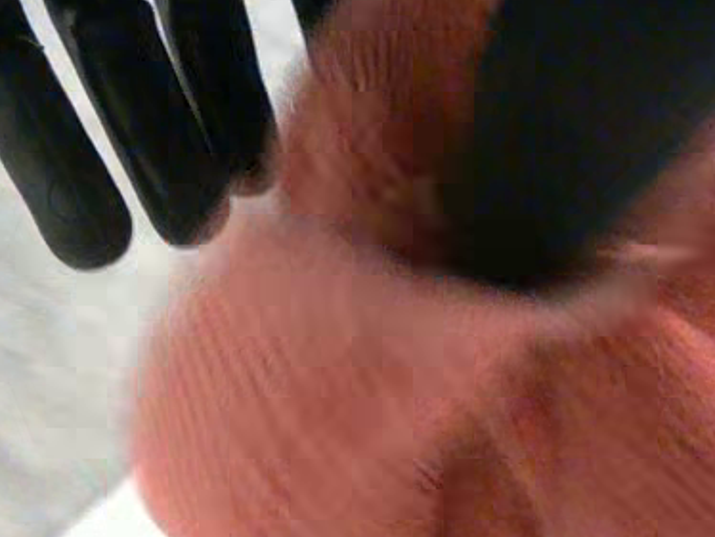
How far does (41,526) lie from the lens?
1.940 ft

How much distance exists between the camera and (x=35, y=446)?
598 millimetres

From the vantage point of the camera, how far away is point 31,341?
1.994 feet

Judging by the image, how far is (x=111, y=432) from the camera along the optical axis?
2.099ft

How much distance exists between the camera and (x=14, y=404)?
1.943ft
